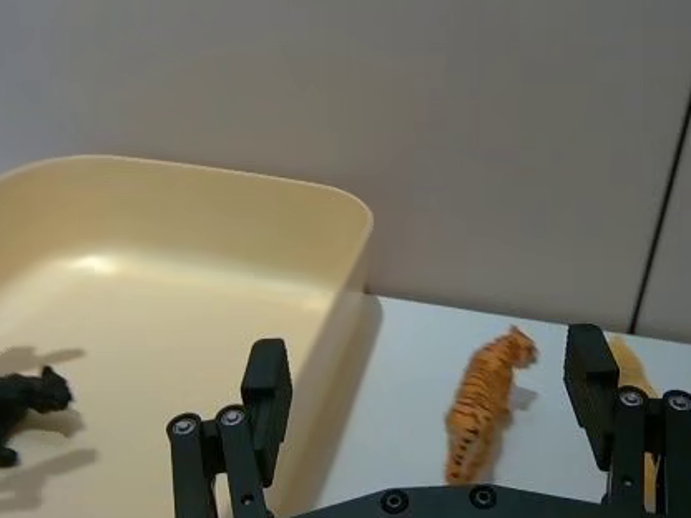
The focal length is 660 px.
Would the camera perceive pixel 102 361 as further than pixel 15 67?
No

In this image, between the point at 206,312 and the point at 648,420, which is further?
the point at 206,312

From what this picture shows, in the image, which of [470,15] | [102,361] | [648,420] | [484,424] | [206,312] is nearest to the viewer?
[648,420]

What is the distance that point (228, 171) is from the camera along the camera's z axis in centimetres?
45.2

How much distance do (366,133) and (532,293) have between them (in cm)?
16.7

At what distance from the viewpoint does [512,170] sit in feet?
1.40

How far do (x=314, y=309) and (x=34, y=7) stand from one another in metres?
0.27

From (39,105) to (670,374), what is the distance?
477 millimetres

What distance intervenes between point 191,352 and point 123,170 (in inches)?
5.57

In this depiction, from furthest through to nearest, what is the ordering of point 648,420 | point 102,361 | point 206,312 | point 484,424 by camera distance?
1. point 206,312
2. point 102,361
3. point 484,424
4. point 648,420

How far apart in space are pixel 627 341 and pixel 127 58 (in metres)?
0.40

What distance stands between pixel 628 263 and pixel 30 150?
441 mm

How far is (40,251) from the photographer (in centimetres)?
48.4

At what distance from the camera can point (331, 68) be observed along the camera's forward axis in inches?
16.48

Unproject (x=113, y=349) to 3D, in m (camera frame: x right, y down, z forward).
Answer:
(-0.142, 0.055, 0.425)

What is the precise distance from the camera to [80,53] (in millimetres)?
452

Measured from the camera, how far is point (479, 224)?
451 millimetres

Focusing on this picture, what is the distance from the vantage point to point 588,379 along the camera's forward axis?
16.0 cm

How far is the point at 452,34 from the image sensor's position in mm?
389

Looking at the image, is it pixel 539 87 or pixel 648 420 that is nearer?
pixel 648 420

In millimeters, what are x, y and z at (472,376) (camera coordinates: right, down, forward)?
(69, 63, 353)

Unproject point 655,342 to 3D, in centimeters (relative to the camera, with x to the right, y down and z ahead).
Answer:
(22.0, 6.0, 44.8)

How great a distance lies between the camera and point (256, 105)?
44.3cm
